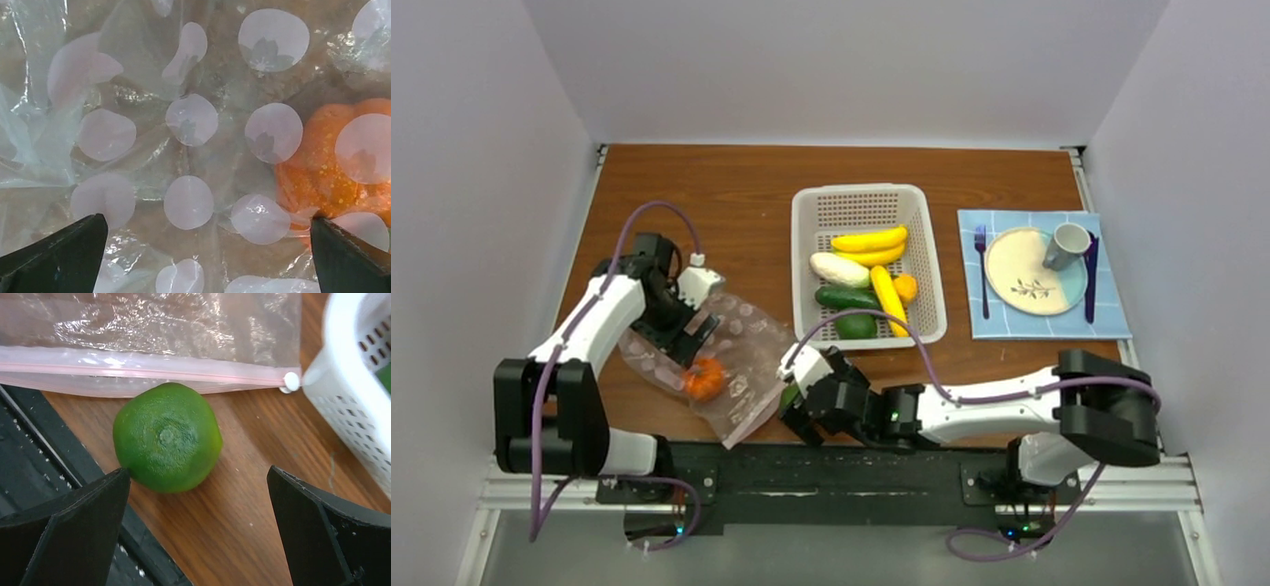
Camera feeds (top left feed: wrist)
> Camera-wise, point 195,184 or the orange-red tomato near 385,180, which is closer?
the orange-red tomato near 385,180
> Is point 335,264 less than 0.21 m away from where the picture was taken? Write 1 for yes and 0 for no.
1
> How much more distant than point 353,270 is point 291,109?
approx. 0.05 m
> What's the 3D distance the orange-red tomato near 385,180 to point 291,114?
approx. 0.04 m
> What is the distance between the camera and point 54,103?
approx. 0.16 m
> Quick check: how far is point 54,103 from point 335,264?
approx. 0.13 m
> what depth is point 291,114 at
approx. 0.14 m
